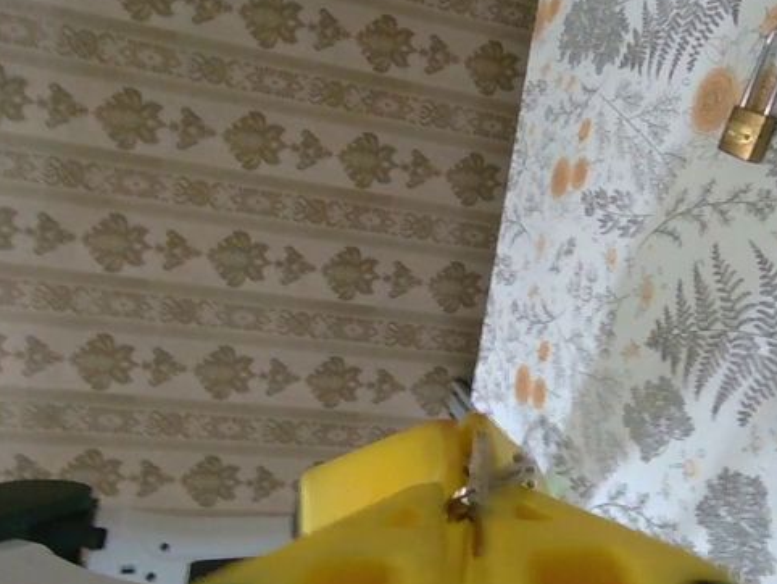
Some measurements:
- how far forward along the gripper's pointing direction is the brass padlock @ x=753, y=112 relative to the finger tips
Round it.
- 27 centimeters
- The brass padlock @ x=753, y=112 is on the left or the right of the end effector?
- Right
